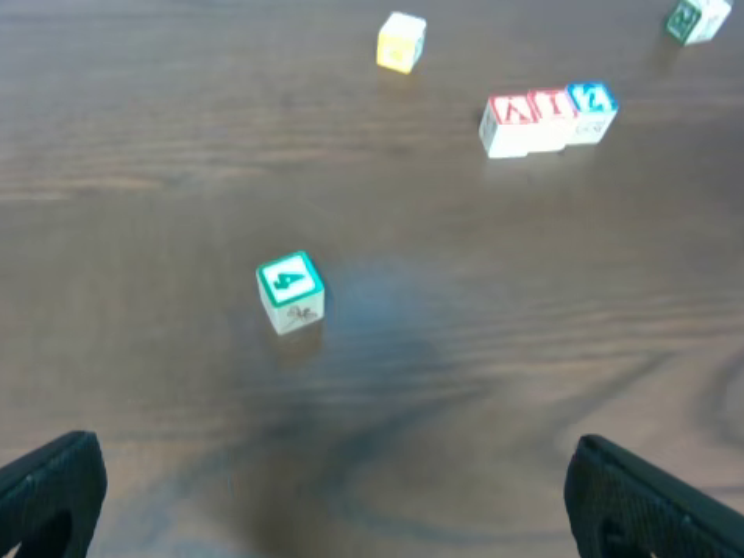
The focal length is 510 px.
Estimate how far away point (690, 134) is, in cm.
38.2
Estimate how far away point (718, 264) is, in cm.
31.9
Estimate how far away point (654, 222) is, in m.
0.34
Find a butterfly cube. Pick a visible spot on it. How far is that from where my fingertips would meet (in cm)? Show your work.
Where the fingertips would meet: pixel (326, 460), depth ≈ 9.5 cm
Butterfly cube: pixel (290, 287), depth ≈ 27.2 cm
Ahead = object depth - fingertip depth = 27.2 - 9.5 = 17.7 cm
Right of the fingertips ≈ -2.1 cm
Down from the fingertips ≈ -3.0 cm
Straight-line distance = √(ahead² + right² + down²) = √(17.7² + (-2.1)² + (-3.0)²) = 18.1 cm
